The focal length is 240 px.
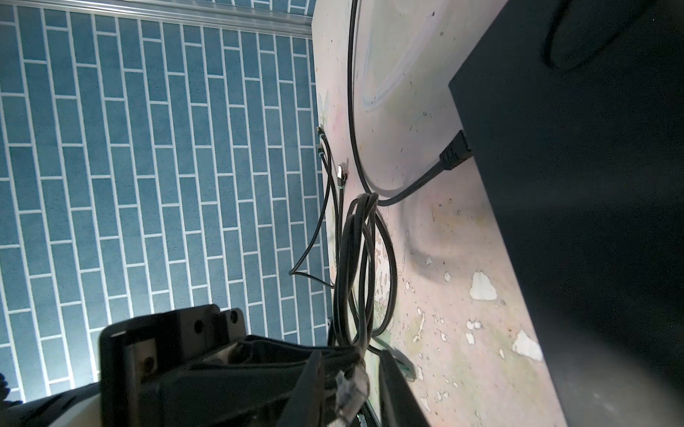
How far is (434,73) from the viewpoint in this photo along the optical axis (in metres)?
0.178

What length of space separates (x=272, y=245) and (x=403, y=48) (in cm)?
52.5

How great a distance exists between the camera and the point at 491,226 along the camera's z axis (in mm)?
138

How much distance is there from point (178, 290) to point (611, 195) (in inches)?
28.02

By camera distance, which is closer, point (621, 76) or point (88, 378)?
point (621, 76)

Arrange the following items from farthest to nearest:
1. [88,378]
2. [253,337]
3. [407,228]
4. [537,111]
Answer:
[88,378], [407,228], [253,337], [537,111]

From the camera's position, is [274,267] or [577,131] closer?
[577,131]

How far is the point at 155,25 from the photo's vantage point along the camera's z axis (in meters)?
0.562

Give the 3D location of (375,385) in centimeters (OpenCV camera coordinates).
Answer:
(5.0, 23.8, 34.6)

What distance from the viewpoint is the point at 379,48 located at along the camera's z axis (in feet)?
0.856

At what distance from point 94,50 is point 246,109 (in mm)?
302

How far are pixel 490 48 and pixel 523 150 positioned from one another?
4.5cm

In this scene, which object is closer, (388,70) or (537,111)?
(537,111)

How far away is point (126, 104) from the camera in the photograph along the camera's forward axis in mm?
548

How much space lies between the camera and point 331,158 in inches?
19.47

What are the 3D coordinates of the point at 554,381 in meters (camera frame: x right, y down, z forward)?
(0.080, 0.059, 0.086)

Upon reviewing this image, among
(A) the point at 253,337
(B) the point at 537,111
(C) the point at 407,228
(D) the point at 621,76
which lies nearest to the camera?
(D) the point at 621,76

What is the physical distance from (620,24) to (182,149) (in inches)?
26.89

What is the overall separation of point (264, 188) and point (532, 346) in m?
0.600

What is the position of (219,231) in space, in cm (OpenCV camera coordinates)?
(-29.9, 4.3, 60.0)

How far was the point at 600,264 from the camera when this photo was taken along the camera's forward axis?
0.236ft

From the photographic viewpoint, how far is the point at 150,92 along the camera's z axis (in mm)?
560

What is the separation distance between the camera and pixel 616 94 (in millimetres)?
67
